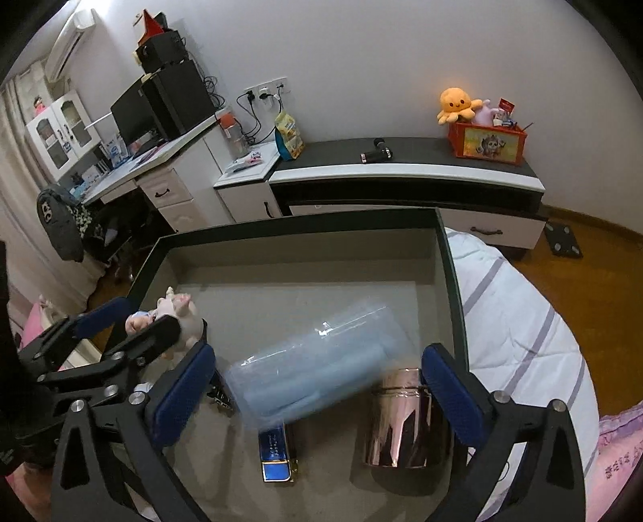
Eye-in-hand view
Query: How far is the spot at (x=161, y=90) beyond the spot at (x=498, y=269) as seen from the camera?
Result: 53.1 cm.
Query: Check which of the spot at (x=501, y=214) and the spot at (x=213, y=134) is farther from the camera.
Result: The spot at (x=213, y=134).
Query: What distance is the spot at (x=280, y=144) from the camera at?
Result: 102.0 cm.
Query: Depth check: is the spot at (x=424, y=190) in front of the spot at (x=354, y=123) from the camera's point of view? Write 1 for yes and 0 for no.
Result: 1
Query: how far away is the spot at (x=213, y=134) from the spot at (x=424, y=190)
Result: 101.0 cm.
